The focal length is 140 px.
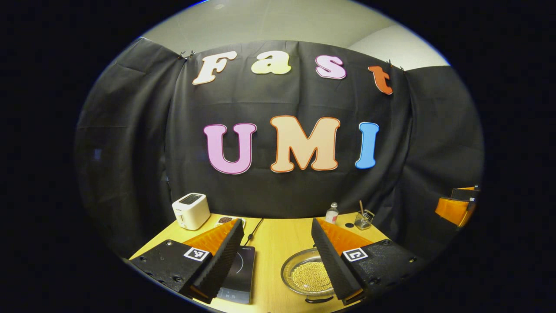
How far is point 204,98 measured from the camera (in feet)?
2.080

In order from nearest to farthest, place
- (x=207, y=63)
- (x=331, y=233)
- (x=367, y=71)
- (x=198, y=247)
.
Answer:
(x=198, y=247) → (x=331, y=233) → (x=367, y=71) → (x=207, y=63)

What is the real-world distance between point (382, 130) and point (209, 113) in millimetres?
940

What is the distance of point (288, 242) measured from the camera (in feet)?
1.712

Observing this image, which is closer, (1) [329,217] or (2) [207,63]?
(1) [329,217]

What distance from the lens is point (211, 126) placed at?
0.652 meters

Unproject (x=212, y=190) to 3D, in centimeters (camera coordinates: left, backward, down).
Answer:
(37.2, -70.5, 19.9)

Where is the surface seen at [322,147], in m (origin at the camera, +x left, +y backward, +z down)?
(-0.206, -0.624, -0.063)

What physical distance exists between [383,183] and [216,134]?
99.0cm

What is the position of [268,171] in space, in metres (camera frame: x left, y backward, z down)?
(0.046, -0.671, 0.071)

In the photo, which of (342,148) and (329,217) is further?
(342,148)

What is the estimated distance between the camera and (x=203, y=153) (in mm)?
680

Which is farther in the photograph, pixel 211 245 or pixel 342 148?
pixel 342 148

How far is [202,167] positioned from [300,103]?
633mm

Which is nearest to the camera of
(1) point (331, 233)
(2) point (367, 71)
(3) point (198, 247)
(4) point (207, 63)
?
(3) point (198, 247)

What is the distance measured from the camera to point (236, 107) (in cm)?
62.5

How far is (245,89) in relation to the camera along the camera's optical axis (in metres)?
0.611

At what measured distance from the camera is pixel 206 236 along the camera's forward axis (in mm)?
92

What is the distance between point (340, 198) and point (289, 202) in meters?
0.292

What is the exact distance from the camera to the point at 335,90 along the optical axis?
57.8 centimetres

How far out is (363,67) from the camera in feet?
1.777

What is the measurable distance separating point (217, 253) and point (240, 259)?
1.430ft

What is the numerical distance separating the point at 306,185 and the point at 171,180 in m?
0.826
